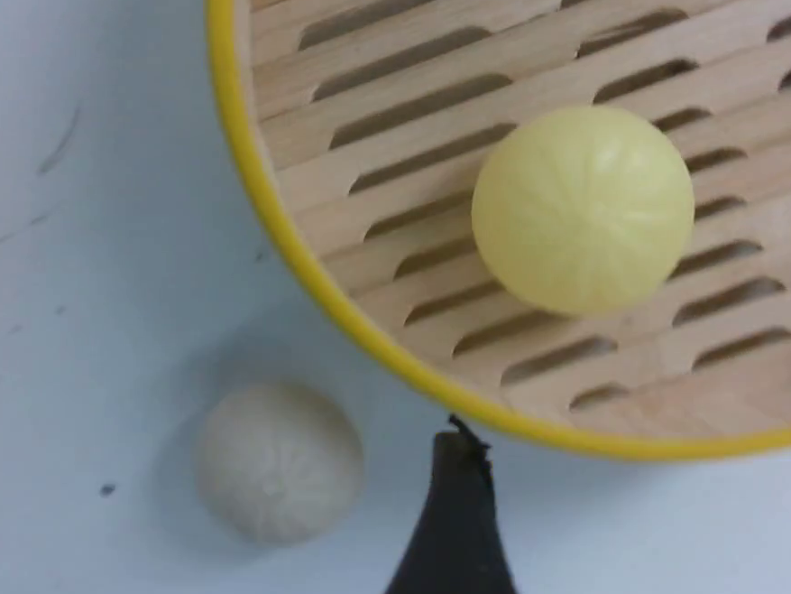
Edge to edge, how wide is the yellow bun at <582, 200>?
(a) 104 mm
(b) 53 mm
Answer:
b
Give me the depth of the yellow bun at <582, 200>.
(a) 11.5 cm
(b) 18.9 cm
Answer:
b
